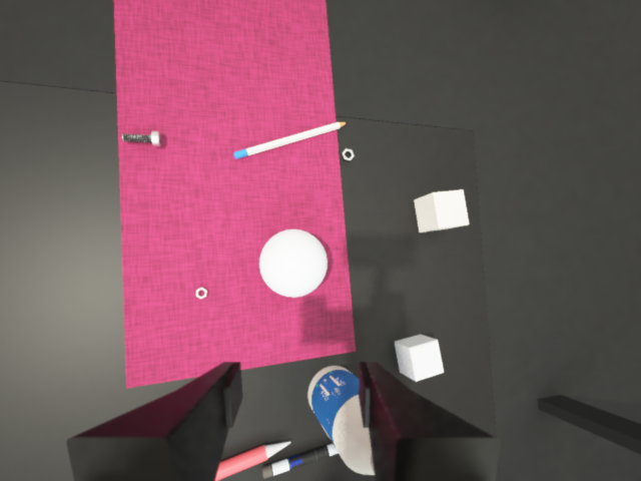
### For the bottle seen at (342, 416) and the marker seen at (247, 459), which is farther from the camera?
marker

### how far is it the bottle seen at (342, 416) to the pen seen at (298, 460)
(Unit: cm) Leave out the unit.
11.6

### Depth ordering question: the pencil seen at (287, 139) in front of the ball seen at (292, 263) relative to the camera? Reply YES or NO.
NO.

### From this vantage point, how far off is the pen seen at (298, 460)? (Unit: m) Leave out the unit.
0.330

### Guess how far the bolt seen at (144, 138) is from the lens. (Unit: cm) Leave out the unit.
31.8

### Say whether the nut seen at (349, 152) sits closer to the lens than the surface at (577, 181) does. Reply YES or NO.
YES.

